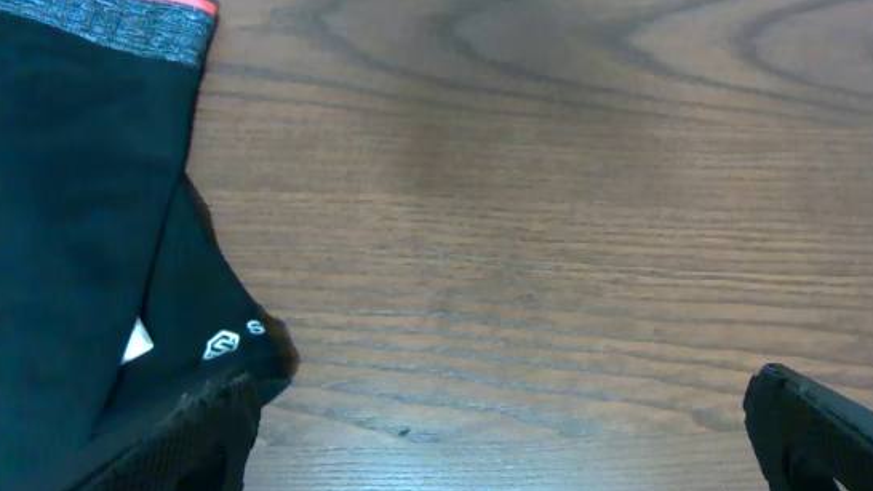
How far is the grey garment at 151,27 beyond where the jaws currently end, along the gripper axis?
9.8 in
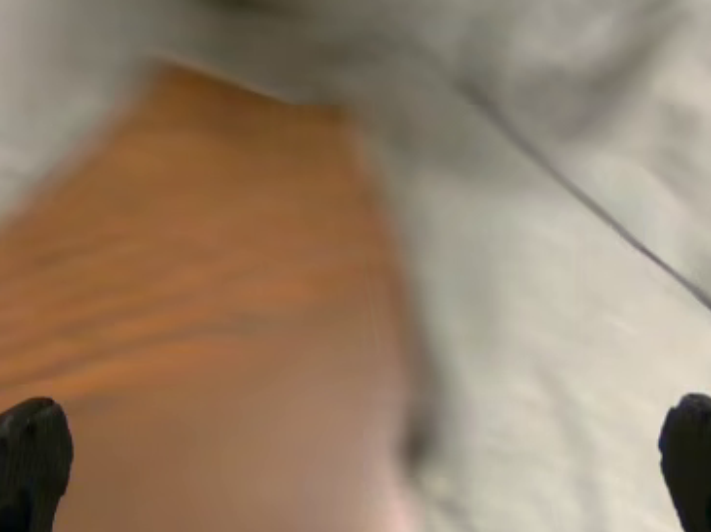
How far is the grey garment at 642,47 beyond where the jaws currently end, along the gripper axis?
8.6 in
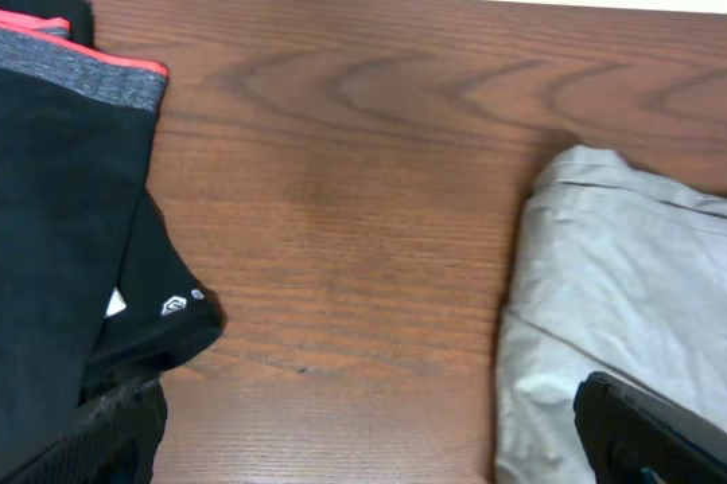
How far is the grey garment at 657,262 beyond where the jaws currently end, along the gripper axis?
9.8 in
